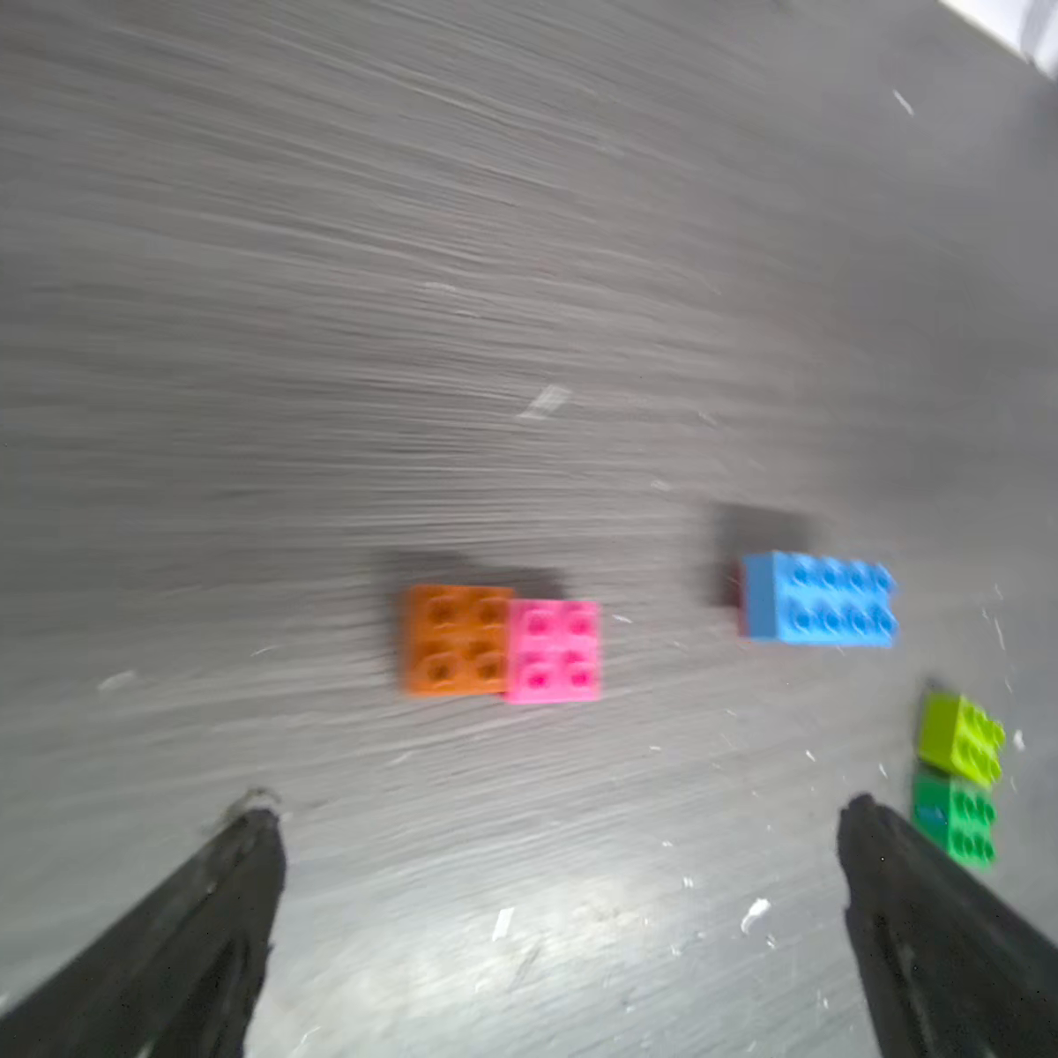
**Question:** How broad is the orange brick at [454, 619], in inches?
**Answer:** Around 1.2 in, I'd say.

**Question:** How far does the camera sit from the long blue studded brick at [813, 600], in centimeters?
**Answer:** About 23.1 cm.

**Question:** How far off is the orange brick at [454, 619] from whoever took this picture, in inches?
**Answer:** 7.4 in.

